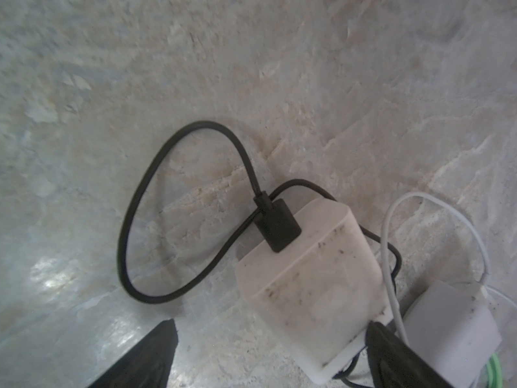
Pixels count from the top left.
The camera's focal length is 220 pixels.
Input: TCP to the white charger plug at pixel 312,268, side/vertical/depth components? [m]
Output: Approximately 0.018 metres right, 0.029 metres up and 0.005 metres forward.
